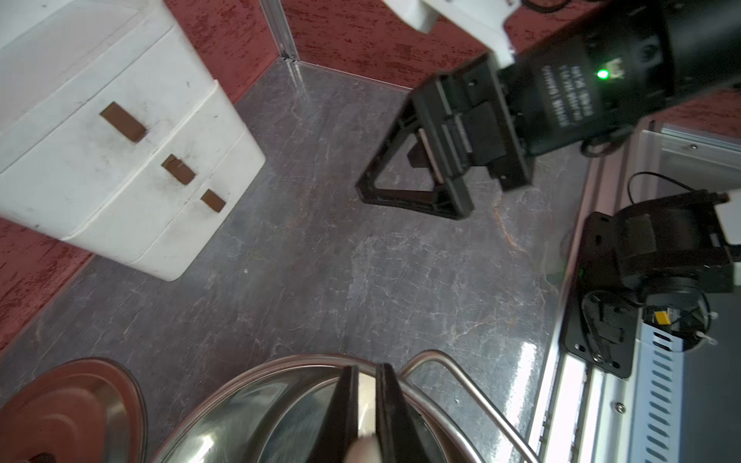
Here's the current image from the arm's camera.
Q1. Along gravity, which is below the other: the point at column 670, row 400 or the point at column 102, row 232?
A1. The one that's lower is the point at column 670, row 400.

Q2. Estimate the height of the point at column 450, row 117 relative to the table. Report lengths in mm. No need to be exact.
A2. Measured up from the table, the point at column 450, row 117 is at 284 mm.

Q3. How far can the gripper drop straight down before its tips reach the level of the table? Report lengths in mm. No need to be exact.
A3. To bring its tips level with the table, the hand must descend 269 mm.

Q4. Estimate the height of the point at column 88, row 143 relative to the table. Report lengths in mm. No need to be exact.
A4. Relative to the table, the height of the point at column 88, row 143 is 206 mm.

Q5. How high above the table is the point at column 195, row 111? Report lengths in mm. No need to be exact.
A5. Relative to the table, the height of the point at column 195, row 111 is 153 mm.

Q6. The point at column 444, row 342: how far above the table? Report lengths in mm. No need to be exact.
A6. Relative to the table, the height of the point at column 444, row 342 is 0 mm.

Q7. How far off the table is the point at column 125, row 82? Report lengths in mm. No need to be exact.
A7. The point at column 125, row 82 is 222 mm above the table.

